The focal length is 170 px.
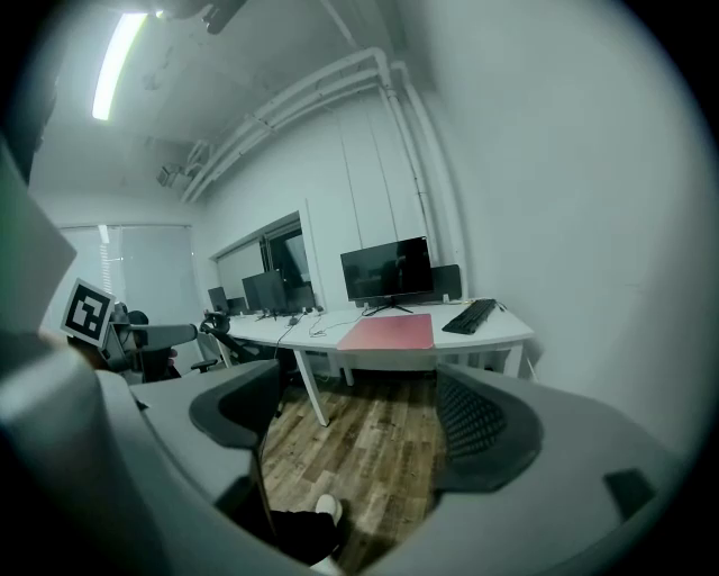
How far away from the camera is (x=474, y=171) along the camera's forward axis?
0.98 metres

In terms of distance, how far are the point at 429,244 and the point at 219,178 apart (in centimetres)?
341.5

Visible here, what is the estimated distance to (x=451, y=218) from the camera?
108.3cm

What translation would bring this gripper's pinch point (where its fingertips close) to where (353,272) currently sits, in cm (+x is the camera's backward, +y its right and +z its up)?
(-115.0, -2.2, 12.9)

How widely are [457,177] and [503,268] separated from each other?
0.75 meters

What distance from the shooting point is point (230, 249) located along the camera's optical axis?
2.32m

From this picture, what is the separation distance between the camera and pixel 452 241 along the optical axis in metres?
1.10

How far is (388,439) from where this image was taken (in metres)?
0.89

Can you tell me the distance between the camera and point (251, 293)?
1690 millimetres

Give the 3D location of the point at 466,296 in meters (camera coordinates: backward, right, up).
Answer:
(-1.083, 0.779, -0.095)

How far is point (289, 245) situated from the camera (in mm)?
2010

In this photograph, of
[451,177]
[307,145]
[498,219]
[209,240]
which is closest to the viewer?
[498,219]

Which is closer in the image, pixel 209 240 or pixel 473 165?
pixel 473 165

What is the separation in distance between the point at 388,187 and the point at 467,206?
64.3 cm

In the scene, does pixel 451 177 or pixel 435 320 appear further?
pixel 451 177

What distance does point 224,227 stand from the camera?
7.163ft

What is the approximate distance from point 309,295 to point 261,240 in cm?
121.5

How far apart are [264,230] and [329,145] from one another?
1.25m

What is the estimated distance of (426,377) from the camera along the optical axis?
140.6 cm

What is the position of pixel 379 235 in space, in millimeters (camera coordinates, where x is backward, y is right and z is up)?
(-1369, 182, 392)

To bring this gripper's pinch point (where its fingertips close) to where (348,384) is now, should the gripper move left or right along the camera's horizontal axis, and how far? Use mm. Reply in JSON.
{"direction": "left", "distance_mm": 75}

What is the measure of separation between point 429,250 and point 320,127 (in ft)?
5.57

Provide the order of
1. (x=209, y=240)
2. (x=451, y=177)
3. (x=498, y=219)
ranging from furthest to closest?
(x=209, y=240), (x=451, y=177), (x=498, y=219)

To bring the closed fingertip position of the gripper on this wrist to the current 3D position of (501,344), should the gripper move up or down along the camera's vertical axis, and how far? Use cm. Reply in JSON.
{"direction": "down", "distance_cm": 19.2}

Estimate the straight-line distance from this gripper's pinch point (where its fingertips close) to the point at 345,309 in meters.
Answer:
1.48

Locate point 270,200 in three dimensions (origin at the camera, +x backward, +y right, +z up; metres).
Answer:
(-1.753, -1.019, 0.964)

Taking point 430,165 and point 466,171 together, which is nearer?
point 466,171
